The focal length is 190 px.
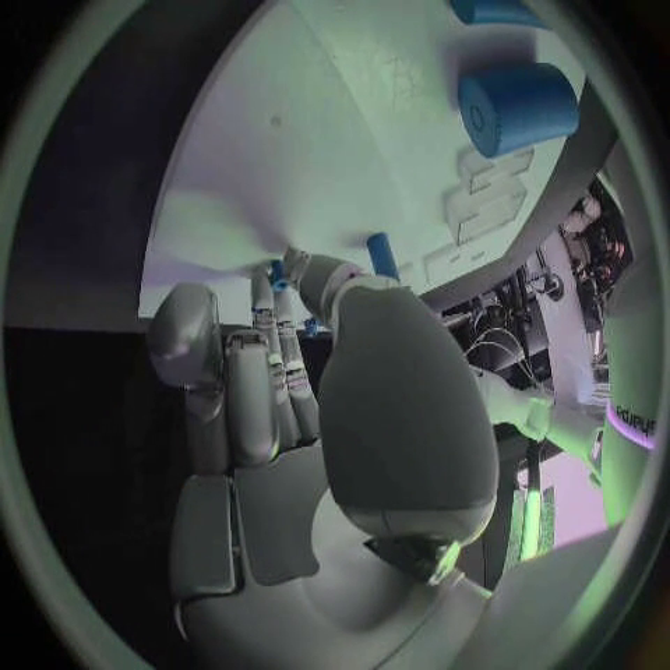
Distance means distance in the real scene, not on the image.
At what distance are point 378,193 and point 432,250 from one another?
0.12m

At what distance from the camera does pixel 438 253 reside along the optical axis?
0.627 feet

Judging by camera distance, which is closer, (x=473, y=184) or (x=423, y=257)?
(x=473, y=184)

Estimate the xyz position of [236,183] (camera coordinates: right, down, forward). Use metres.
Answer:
(-0.042, -0.053, 0.067)

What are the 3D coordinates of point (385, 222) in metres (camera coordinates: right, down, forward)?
(0.041, -0.067, 0.129)

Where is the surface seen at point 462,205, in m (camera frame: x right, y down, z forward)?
(0.099, -0.078, 0.109)

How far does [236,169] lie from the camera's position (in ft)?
0.20

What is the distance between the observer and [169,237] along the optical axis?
72mm

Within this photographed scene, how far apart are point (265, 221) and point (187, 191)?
0.04m

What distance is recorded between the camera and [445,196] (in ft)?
0.37

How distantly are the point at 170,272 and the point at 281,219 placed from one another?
0.08 metres

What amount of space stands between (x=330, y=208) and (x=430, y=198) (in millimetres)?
79

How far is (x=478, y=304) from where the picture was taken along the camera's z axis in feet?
3.76

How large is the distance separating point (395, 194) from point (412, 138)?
3.5 cm

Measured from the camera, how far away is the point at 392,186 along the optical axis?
0.327ft

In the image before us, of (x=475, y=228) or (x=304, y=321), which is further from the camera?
(x=304, y=321)

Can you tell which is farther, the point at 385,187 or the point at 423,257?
the point at 423,257

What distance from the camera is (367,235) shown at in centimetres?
13.6

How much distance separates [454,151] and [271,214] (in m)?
0.11

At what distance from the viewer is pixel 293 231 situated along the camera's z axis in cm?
10.7

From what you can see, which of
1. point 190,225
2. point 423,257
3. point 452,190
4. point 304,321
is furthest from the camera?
point 304,321

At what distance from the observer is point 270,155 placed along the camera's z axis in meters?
0.06

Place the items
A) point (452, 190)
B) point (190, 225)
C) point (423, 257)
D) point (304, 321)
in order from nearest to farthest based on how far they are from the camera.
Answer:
1. point (190, 225)
2. point (452, 190)
3. point (423, 257)
4. point (304, 321)
